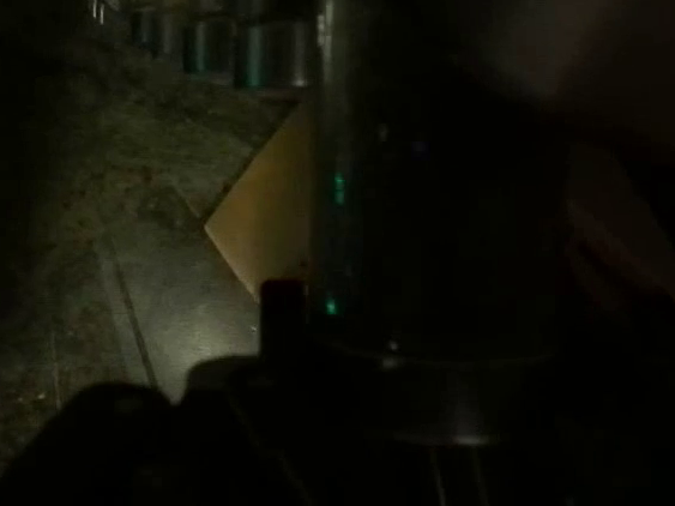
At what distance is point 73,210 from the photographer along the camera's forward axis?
0.427 meters

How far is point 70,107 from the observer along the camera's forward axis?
41.2cm

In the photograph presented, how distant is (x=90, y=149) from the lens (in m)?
0.421

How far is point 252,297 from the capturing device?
474mm

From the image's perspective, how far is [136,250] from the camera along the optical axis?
1.456ft

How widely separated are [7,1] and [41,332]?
0.164 metres

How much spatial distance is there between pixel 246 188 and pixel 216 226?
0.98 inches

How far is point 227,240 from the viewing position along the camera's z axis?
0.448 m

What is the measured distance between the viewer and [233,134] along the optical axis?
0.443 m

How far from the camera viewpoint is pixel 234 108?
438 mm

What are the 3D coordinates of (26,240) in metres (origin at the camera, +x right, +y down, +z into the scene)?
(-0.154, -0.006, 0.424)

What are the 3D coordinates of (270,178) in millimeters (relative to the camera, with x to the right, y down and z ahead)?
(-34, -38, 441)

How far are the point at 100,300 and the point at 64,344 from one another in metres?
0.030

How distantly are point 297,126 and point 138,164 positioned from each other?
8.2 centimetres

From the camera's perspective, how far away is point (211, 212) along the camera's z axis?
0.452 metres

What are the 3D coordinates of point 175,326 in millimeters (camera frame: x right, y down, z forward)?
(-87, 39, 464)
